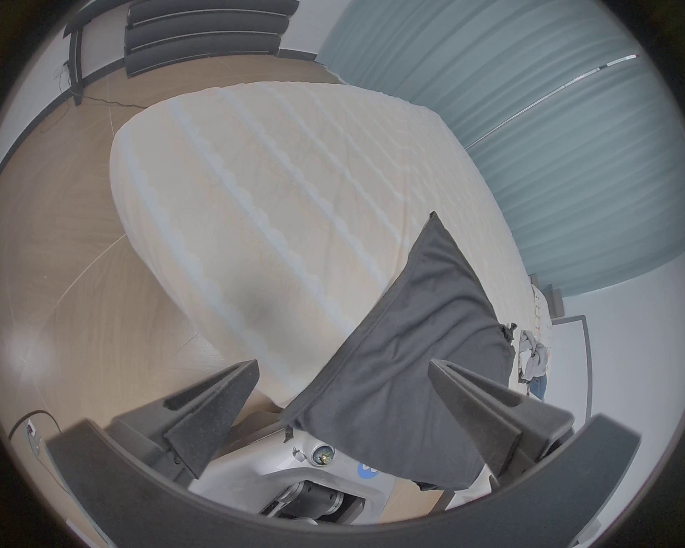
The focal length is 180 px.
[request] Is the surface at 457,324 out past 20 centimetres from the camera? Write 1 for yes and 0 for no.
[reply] 1
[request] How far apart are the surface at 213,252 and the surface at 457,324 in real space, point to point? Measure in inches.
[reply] 14.7 inches
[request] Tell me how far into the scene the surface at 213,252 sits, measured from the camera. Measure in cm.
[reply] 14.0 centimetres
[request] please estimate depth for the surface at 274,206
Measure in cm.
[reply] 17.8 centimetres
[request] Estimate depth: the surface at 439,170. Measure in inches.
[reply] 18.1 inches
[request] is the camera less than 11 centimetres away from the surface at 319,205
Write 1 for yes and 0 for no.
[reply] 0
